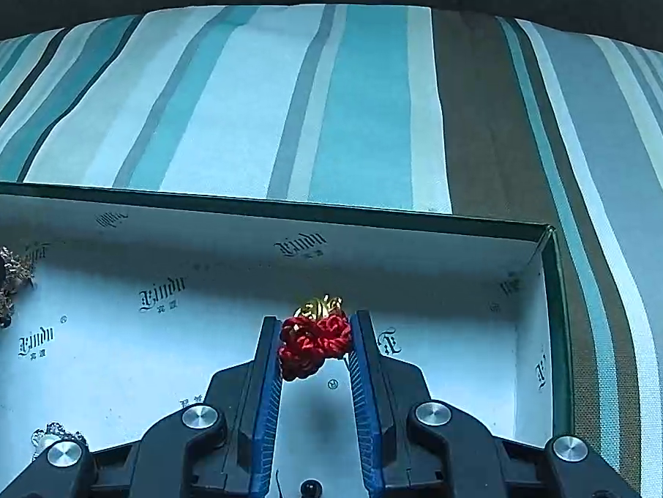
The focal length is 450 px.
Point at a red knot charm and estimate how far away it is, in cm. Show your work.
Pixel: (315, 340)
Edges: (299, 308), (322, 365)
Span in pixels = √((322 − 299)² + (365 − 308)²) = 61 px
Physical span ≈ 1.6 cm
Depth = focal length × physical span ÷ span in pixels = 450 × 1.6 ÷ 61 = 11.8 cm
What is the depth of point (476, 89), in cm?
23.1
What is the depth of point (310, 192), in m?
0.181
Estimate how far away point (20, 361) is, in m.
0.144
